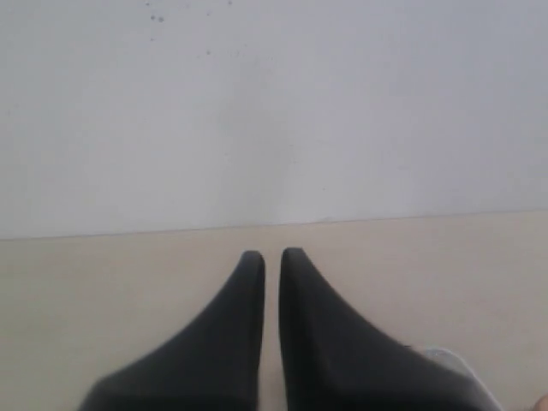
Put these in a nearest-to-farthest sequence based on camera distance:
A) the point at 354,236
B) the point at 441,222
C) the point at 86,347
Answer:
the point at 86,347 → the point at 354,236 → the point at 441,222

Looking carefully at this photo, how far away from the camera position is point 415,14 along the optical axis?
0.613 m

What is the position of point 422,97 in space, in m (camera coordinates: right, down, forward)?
(0.239, -0.142, 0.675)

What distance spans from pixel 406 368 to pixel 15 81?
1.929 feet

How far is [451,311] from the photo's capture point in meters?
0.545

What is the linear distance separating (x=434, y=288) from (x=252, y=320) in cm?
57.3

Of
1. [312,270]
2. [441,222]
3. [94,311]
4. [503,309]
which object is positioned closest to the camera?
[312,270]

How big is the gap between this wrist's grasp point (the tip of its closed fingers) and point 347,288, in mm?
473

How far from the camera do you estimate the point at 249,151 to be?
2.097ft

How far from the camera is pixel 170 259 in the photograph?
0.595 meters

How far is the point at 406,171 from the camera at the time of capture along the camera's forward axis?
0.732 m

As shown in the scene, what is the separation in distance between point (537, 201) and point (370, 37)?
51.4 centimetres

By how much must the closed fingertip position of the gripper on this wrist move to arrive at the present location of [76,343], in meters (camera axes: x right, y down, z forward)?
(-0.202, 0.129, 0.317)

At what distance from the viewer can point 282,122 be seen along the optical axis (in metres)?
0.633

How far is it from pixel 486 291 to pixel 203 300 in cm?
39.2

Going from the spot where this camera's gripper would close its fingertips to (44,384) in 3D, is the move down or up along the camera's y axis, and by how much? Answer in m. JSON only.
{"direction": "down", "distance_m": 0.149}

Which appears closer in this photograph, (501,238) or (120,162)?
(120,162)

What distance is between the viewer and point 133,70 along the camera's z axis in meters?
0.550

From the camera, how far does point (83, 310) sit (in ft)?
1.587

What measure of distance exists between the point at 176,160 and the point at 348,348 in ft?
1.878

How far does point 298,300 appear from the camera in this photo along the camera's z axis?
87 mm

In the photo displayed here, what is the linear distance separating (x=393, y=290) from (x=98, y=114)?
1.512 feet

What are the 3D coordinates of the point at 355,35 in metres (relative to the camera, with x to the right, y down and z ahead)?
(0.119, -0.215, 0.604)

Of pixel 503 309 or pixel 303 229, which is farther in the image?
pixel 303 229

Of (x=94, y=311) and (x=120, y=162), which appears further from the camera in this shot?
(x=120, y=162)

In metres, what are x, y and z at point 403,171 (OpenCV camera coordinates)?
(0.227, -0.026, 0.730)

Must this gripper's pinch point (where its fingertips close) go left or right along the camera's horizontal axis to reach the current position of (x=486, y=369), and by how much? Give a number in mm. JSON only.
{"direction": "right", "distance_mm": 230}
